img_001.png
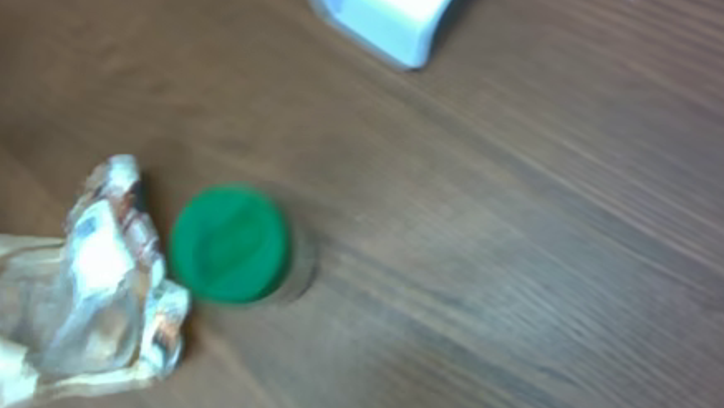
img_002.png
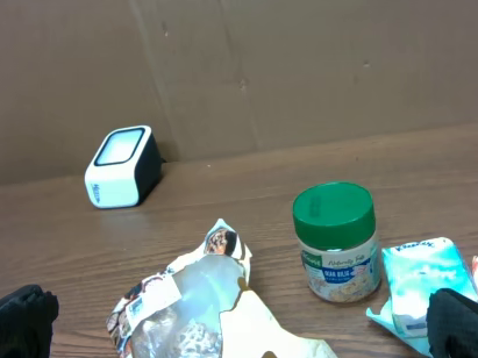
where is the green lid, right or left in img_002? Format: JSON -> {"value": "right"}
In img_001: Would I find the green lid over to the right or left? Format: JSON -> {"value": "left"}
